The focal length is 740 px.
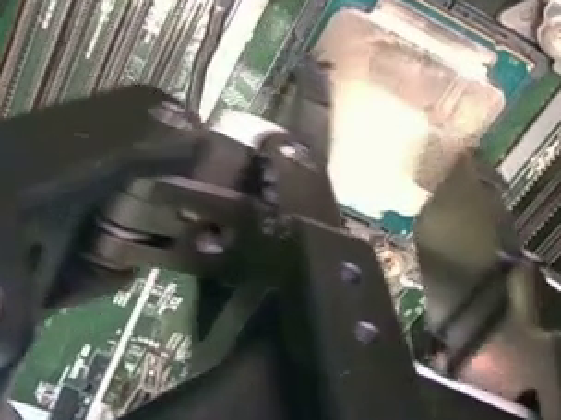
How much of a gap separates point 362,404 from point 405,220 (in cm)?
10.8

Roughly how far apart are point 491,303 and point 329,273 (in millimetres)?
46

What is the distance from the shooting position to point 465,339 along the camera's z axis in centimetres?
12.4

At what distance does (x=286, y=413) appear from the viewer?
0.074 metres

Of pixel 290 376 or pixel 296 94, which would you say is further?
pixel 296 94

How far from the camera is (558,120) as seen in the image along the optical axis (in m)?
0.162

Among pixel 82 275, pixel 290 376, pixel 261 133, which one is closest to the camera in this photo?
pixel 290 376

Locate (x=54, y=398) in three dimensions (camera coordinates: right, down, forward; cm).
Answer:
(-6.9, 5.8, 23.1)

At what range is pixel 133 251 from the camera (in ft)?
0.328

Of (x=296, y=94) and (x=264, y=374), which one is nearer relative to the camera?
(x=264, y=374)

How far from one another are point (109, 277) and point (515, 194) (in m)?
0.111

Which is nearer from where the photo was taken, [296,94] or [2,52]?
[296,94]

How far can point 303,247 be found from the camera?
0.089 m

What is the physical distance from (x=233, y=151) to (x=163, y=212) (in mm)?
18

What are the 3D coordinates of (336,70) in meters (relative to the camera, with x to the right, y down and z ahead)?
(0.012, -0.030, 0.154)

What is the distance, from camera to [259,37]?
155 mm

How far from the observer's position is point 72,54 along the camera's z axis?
0.523 ft

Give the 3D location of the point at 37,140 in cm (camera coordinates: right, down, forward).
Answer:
(-2.9, -0.8, 9.1)

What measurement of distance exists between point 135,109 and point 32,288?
42 mm

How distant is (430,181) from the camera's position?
167 millimetres

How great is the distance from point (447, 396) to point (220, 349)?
29 mm

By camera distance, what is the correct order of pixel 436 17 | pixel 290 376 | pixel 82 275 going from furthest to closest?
pixel 436 17
pixel 82 275
pixel 290 376

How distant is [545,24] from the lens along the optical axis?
14.5 cm
